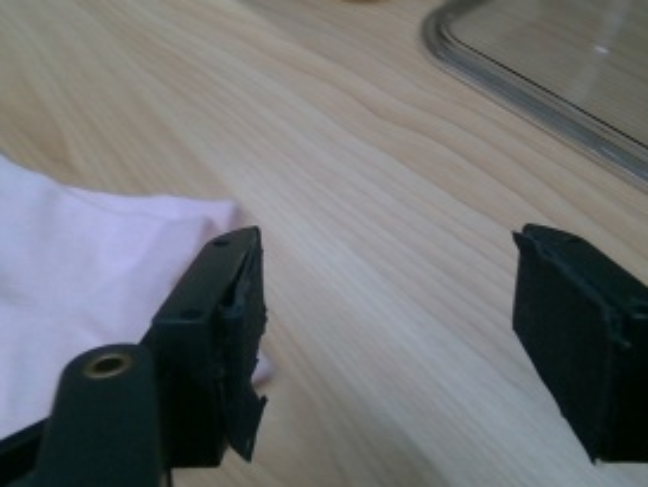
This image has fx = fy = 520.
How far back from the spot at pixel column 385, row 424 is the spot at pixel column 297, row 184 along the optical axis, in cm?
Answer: The gap is 5.1 cm.
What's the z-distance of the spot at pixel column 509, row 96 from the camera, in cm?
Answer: It's roughly 21.7 cm from the lens.
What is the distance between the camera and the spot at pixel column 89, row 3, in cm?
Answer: It's about 26.3 cm away.
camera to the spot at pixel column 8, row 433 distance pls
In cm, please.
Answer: Close to 13.8 cm.
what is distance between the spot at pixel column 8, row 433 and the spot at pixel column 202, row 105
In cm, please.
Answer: I get 13.6 cm.
